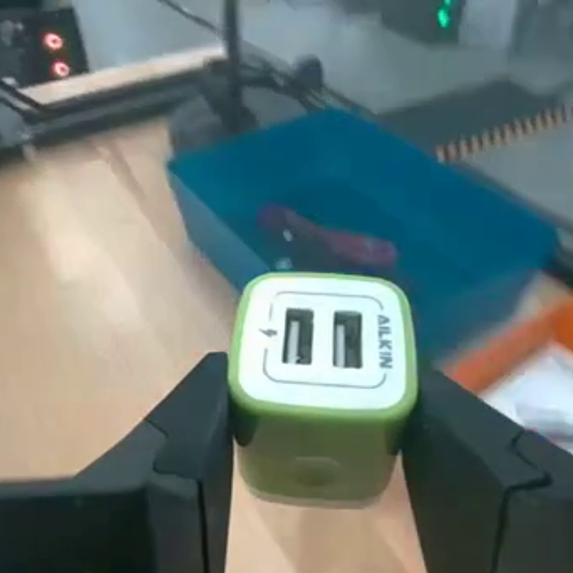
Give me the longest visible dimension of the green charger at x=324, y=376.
47 mm

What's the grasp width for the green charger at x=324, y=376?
30 mm

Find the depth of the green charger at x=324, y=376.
91 mm

